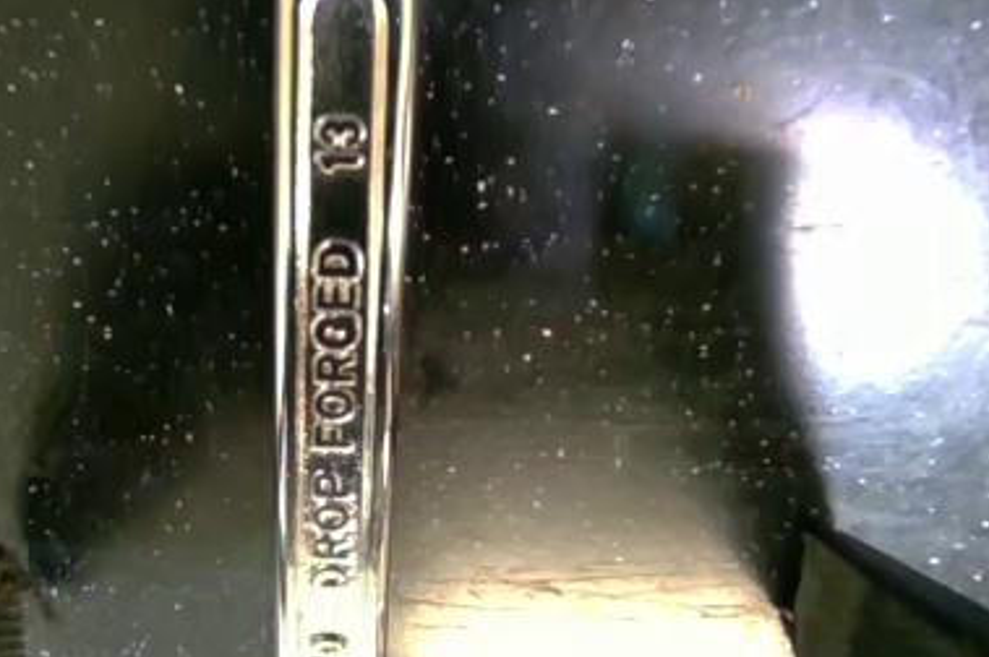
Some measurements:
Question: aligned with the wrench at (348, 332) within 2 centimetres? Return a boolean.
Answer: false

